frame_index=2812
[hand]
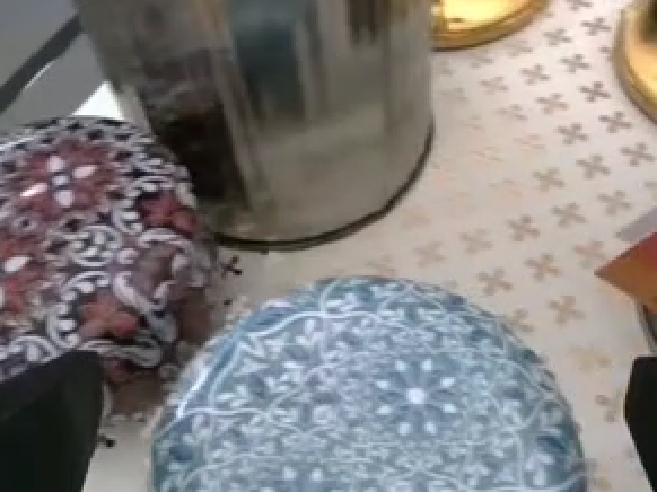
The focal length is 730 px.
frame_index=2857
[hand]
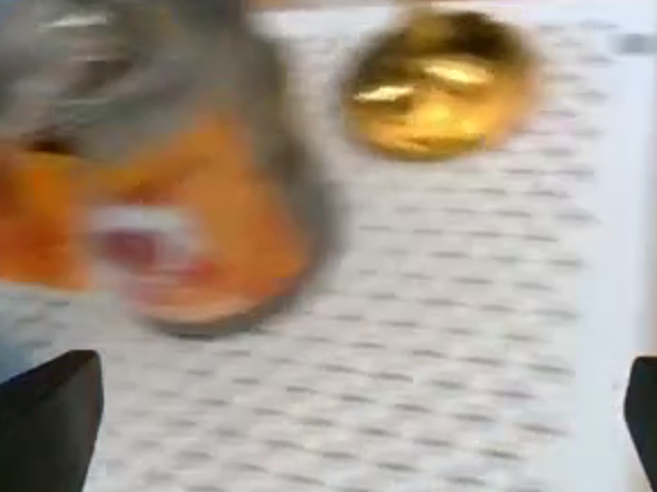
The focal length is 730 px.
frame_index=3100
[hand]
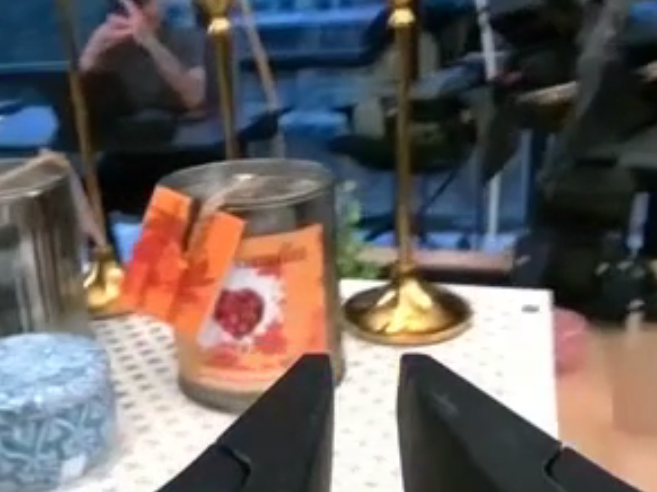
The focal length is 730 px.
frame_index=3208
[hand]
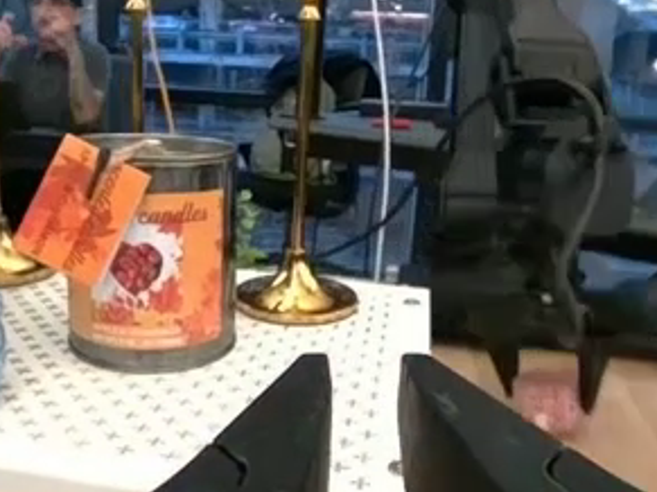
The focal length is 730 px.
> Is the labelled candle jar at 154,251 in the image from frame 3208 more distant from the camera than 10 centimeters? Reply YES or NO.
YES
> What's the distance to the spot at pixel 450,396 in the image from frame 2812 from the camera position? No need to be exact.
11 centimeters
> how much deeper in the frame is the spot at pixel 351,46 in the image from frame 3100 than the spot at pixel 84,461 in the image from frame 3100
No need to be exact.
320 centimeters
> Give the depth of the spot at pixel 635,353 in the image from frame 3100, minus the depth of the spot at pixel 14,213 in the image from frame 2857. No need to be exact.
51 centimeters
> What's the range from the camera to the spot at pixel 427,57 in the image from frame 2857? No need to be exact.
25 centimeters
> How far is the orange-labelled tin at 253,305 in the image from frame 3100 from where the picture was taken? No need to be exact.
29 centimeters
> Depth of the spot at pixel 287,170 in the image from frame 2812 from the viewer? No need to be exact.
15 centimeters
